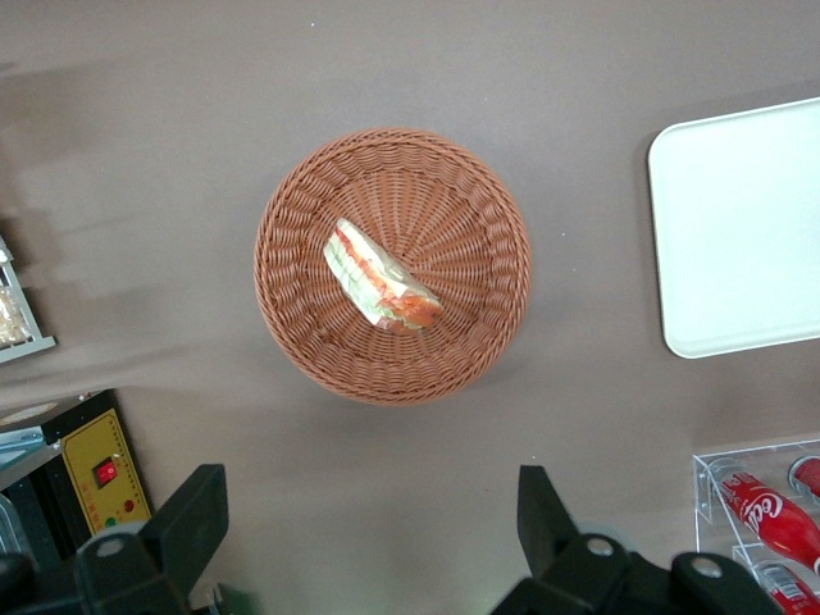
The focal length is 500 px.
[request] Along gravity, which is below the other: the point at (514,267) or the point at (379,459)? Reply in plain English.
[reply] The one that's lower is the point at (379,459).
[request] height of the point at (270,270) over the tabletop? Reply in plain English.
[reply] Relative to the tabletop, the height of the point at (270,270) is 4.6 centimetres.
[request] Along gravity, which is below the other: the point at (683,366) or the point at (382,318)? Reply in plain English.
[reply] The one that's lower is the point at (683,366).
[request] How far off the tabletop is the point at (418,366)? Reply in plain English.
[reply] Measured up from the tabletop, the point at (418,366) is at 2.5 centimetres.
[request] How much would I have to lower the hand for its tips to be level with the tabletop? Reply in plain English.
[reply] The tool tip's height over the tabletop is 43.0 centimetres.
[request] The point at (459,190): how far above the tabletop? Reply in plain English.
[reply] Relative to the tabletop, the height of the point at (459,190) is 1.7 centimetres.
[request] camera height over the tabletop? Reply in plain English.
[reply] The lens's height over the tabletop is 58.1 centimetres.
